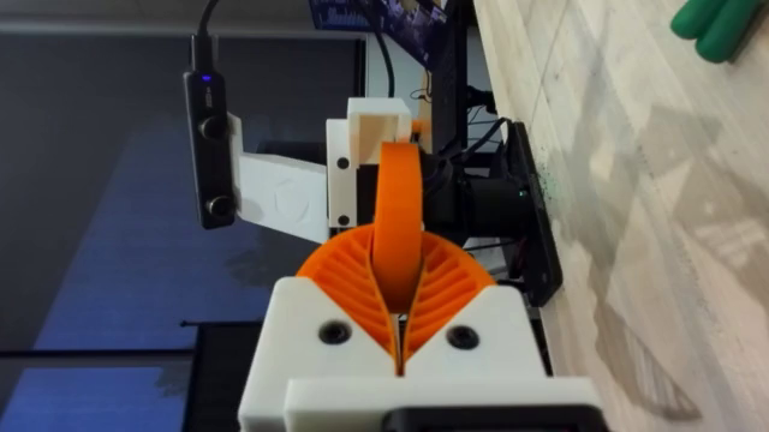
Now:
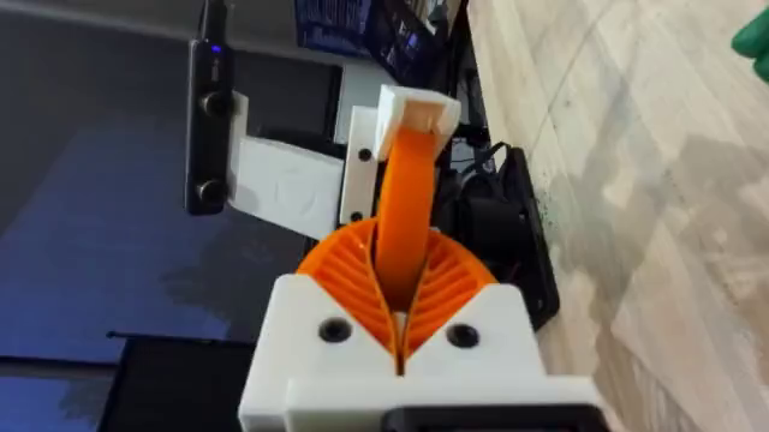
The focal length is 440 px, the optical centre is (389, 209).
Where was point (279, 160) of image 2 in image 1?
[274, 176]
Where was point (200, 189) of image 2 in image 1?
[209, 205]
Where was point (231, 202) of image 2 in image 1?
[239, 214]
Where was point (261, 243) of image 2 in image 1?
hidden
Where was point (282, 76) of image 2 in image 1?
[308, 58]
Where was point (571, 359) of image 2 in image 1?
[575, 329]
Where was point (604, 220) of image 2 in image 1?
[593, 194]
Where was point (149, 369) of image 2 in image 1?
[221, 352]
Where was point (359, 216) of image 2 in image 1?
[346, 219]
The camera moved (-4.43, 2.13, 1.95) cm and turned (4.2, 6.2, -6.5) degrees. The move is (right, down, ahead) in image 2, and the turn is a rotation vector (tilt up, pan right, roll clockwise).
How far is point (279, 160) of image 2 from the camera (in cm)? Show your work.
Match in image 1: (274, 176)
Lens distortion: small
Without the rotation = (274, 176) rotated by (-4.2, -6.2, 6.5) degrees = (225, 192)
Parallax in x = 225 - 279 = -54 px
Pixels from centre = 225 - 389 = -164 px
Depth = (focal length · move right - pixels from centre · move ahead) / parallax = (440 · (-4.43) - (-164) · 1.95) / (-54) = (-1949.2 - (-319.8)) / (-54) = -1629.4 / (-54) = 30.2 cm
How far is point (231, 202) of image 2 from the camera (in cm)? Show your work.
Match in image 1: (239, 214)
Lens distortion: small
Without the rotation = (239, 214) rotated by (-4.2, -6.2, 6.5) degrees = (182, 227)
Parallax in x = 182 - 231 = -49 px
Pixels from centre = 182 - 389 = -207 px
Depth = (focal length · move right - pixels from centre · move ahead) / parallax = (440 · (-4.43) - (-207) · 1.95) / (-49) = (-1949.2 - (-403.65)) / (-49) = -1545.55 / (-49) = 31.5 cm
